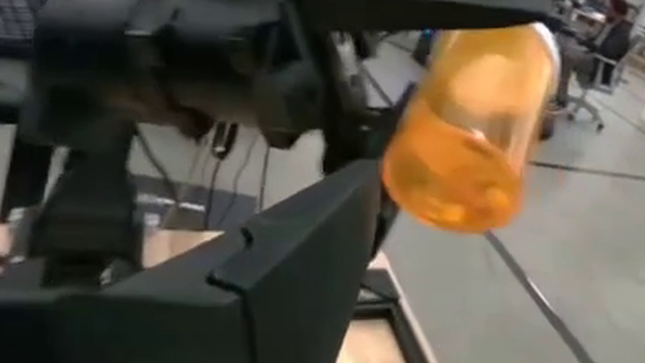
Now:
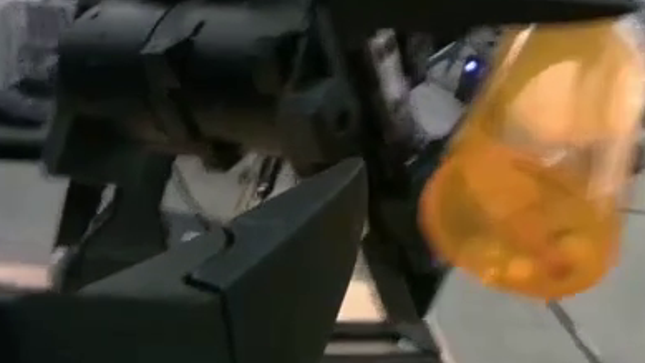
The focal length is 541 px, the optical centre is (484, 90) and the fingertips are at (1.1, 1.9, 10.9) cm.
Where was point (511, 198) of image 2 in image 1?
[448, 160]
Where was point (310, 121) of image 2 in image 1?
[283, 98]
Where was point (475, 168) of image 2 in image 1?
[421, 138]
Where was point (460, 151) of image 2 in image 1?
[410, 125]
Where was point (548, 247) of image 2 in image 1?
[475, 196]
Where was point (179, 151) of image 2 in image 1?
[155, 121]
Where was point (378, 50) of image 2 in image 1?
[338, 35]
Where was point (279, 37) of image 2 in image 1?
[254, 26]
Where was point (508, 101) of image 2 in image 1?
[446, 87]
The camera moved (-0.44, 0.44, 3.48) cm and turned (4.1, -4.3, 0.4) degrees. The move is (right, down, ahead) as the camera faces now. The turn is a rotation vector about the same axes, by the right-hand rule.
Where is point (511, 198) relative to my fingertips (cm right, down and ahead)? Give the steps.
Match in image 1: (448, 160)
Lens distortion: small
Corrected for the turn = (448, 160) rotated by (-4.1, 4.3, -0.4) degrees = (489, 200)
Shift in x = 489 - 511 = -22 px
Pixels from centre = 489 - 484 = 5 px
Depth = (focal length × move right - pixels from centre × move ahead) / shift = (541 × (-0.44) - 5 × 3.48) / (-22) = (-238.04 - 17.4) / (-22) = -255.44 / (-22) = 11.6 cm
Right of the camera = (x - centre x) × depth / focal length = (511 - 484) × 11.6 / 541 = 0.6 cm
Down from the camera = (y - centre y) × depth / focal length = (198 - 90) × 11.6 / 541 = 2.3 cm
From the fingertips = (right, down, depth) - fingertips = (0.6, 2.3, 11.6) - (1.1, 1.9, 10.9) = (-0.5, 0.4, 0.7) cm
Would closing now pinch that exact spot? yes
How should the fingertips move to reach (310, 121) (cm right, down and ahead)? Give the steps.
Match in image 1: (283, 98)
Lens distortion: small, but there's too little parallax to triangulate reliably
Depth ≈ 16.5 cm
Right of the camera = (x - centre x) × depth / focal length = (310 - 484) × 16.5 / 541 = -5.3 cm
Down from the camera = (y - centre y) × depth / focal length = (121 - 90) × 16.5 / 541 = 0.9 cm
From the fingertips = (right, down, depth) - fingertips = (-5.3, 0.9, 16.5) - (1.1, 1.9, 10.9) = (-6.4, -1.0, 5.6) cm
Would closing now pinch that exact spot? no
